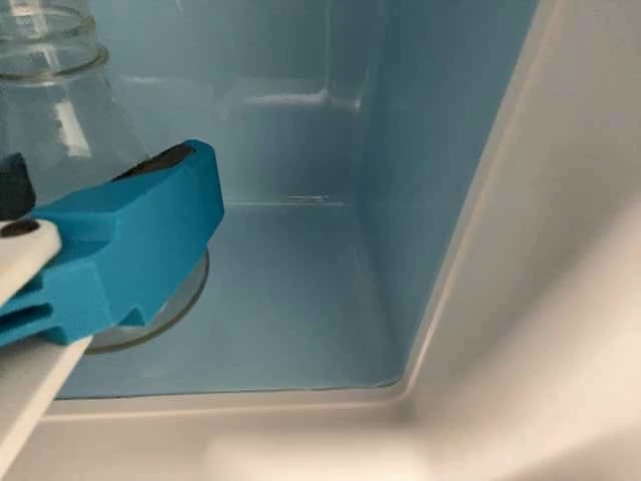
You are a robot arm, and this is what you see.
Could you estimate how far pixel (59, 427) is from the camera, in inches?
Pixel (59, 427) sits about 6.2 inches away.
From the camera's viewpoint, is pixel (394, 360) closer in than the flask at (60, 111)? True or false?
False
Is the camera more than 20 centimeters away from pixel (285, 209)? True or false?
True
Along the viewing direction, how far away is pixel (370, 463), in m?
Roughly 0.155 meters.
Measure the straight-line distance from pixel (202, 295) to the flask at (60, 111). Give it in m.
~0.102 meters
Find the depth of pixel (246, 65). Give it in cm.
About 21.4 centimeters.
